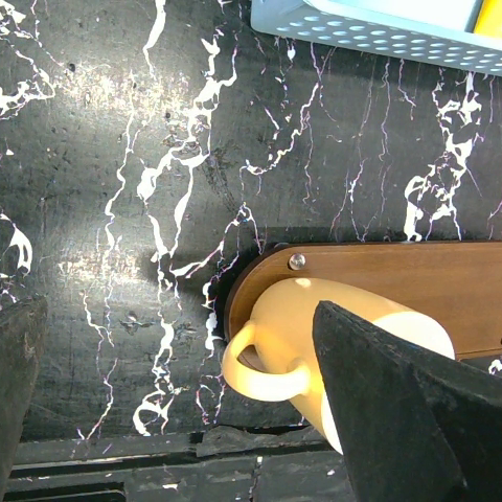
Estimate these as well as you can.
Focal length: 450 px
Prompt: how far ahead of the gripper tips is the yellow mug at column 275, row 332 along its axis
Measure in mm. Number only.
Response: 48

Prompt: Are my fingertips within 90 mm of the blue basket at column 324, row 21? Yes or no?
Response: no

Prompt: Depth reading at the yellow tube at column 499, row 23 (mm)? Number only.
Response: 324

